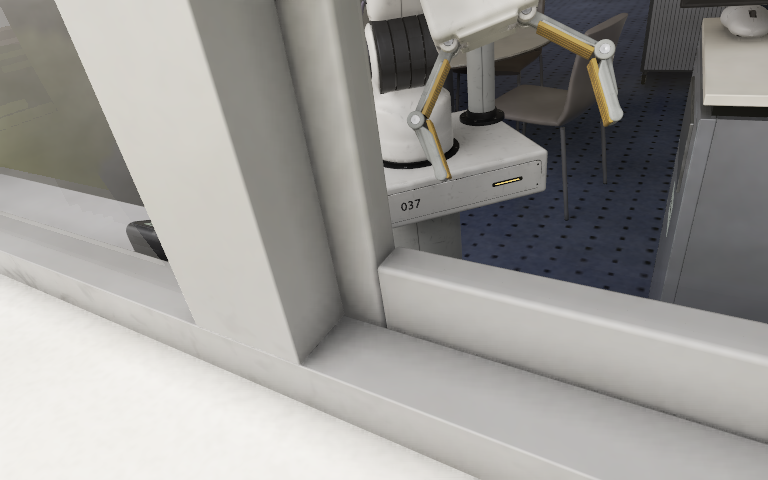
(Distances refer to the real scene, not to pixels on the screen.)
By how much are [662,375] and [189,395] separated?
0.409 m

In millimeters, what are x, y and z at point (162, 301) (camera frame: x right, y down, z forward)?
(-234, 65, 530)

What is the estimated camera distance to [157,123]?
34.7 centimetres

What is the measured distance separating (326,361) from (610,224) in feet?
6.785

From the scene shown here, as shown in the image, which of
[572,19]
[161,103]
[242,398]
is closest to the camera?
[161,103]

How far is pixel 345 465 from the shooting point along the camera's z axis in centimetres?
40.2

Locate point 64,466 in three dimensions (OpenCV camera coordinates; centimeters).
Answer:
(-27.8, 19.7, 43.6)

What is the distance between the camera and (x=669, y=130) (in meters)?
2.944

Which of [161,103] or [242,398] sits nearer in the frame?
[161,103]

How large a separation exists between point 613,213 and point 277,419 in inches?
85.33

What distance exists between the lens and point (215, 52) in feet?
0.970

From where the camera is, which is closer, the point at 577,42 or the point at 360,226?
the point at 360,226

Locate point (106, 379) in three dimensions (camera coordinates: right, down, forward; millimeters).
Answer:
(-288, 145, 521)

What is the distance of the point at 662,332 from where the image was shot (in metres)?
0.320

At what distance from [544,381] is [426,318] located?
104 millimetres

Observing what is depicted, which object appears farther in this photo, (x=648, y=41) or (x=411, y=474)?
(x=648, y=41)

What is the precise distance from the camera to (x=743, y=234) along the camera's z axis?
0.662m

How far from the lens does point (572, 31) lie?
0.441 m

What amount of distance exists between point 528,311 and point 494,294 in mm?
27

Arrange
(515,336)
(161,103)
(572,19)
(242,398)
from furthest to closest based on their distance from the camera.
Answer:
(572,19), (242,398), (515,336), (161,103)

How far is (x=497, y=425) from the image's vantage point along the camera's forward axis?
13.87 inches

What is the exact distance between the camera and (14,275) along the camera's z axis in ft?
2.304

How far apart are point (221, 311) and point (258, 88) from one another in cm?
20.9
